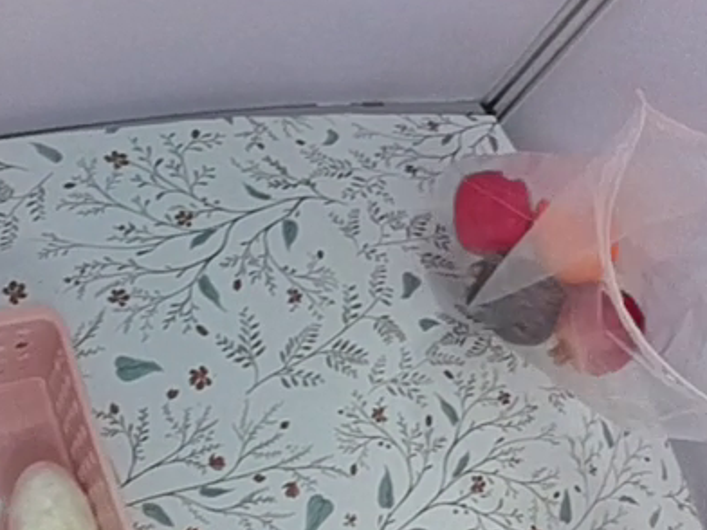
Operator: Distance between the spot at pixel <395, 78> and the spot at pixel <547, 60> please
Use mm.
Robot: 217
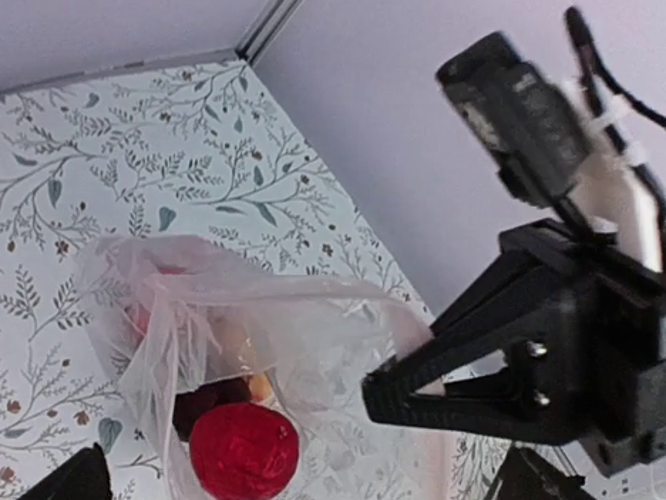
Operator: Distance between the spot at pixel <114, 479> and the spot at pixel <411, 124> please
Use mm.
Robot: 553
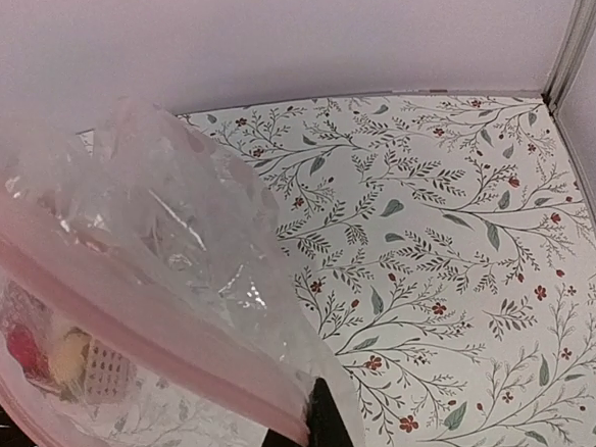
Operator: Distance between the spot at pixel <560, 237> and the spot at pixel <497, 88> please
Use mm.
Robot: 278
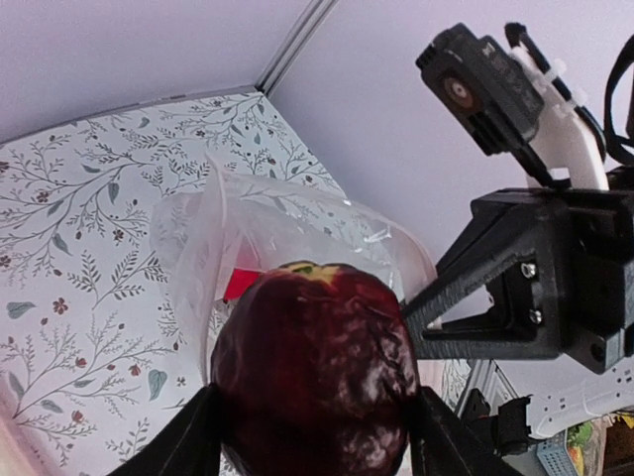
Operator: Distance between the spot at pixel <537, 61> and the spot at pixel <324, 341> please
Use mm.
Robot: 125
